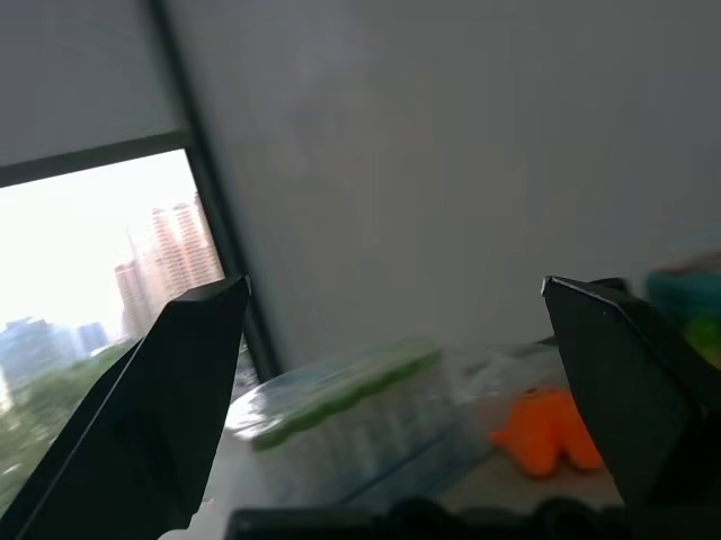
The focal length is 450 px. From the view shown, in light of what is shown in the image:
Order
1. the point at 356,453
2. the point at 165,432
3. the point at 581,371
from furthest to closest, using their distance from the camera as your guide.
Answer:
the point at 356,453, the point at 581,371, the point at 165,432

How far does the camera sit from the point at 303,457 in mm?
326

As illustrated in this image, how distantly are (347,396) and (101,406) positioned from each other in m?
0.31

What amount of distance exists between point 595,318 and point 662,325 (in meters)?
0.01

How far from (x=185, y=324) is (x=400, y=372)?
0.34m

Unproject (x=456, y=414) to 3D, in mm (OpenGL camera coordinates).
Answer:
(84, -123, -378)

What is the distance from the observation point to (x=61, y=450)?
5.7 centimetres

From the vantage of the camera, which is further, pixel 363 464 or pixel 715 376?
pixel 363 464

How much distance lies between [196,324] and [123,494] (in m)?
0.03

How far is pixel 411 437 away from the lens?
1.241 feet

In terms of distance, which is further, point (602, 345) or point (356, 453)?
point (356, 453)

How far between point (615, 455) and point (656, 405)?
1.6cm

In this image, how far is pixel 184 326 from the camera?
0.249 ft

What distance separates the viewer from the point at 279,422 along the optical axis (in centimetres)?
32.5

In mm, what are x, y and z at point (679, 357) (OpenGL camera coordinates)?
(49, -13, -66)

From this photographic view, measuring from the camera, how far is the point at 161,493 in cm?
6.8

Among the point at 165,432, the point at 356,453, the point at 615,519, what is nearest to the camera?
the point at 615,519

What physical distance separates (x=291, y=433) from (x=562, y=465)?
0.19 meters

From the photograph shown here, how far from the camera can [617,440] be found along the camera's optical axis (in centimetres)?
7.6

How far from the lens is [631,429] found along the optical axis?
0.07 metres

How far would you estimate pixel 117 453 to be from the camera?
0.06 meters

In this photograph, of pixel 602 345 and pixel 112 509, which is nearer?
pixel 112 509

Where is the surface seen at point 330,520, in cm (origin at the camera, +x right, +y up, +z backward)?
(-0.3, -2.7, -4.8)
